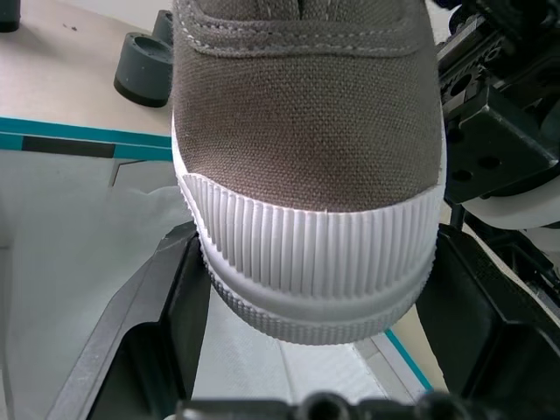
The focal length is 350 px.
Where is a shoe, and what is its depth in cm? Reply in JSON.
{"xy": [310, 153], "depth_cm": 5.9}
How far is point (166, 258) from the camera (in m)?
0.074
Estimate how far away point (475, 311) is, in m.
0.065
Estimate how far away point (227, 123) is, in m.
0.063
